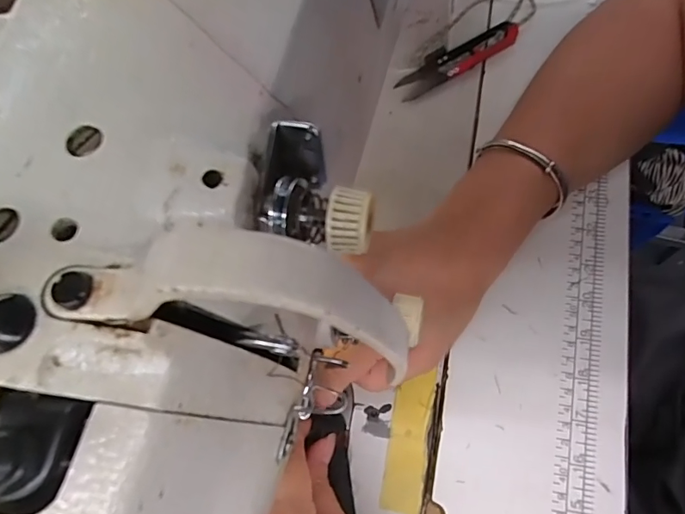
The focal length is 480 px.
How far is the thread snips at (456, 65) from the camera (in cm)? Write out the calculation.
Edge pixels: (394, 88), (516, 23)
Real span ≈ 10.8 cm
Span in pixels = √((516 - 394)² + (88 - 23)²) = 138 px
Depth = focal length × real span / span in pixels = 480 × 10.8 / 138 = 37.6 cm
